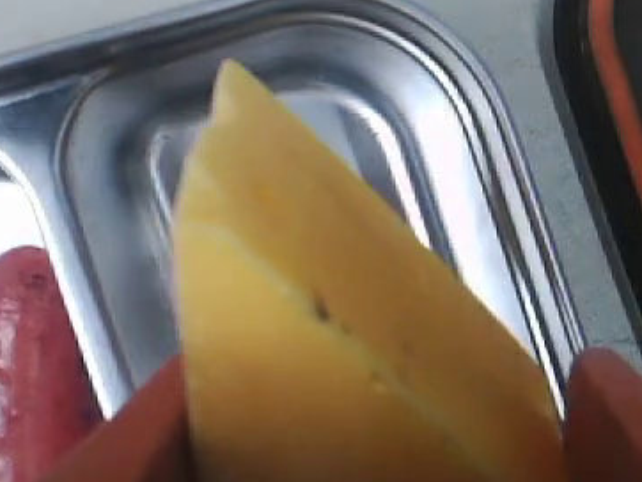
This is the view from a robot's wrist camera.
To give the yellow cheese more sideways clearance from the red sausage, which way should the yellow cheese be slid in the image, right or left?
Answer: right
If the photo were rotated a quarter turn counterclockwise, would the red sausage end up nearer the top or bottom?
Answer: bottom
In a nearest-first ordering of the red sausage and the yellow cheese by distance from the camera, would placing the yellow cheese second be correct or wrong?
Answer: wrong
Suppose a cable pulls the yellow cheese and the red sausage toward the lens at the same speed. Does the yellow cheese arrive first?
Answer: yes
